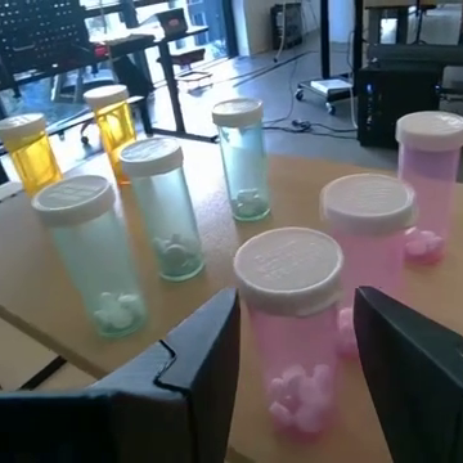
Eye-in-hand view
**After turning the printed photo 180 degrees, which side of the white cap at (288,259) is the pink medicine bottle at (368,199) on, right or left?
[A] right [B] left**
[B]

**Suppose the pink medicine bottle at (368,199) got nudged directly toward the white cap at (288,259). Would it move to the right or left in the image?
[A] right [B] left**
[B]

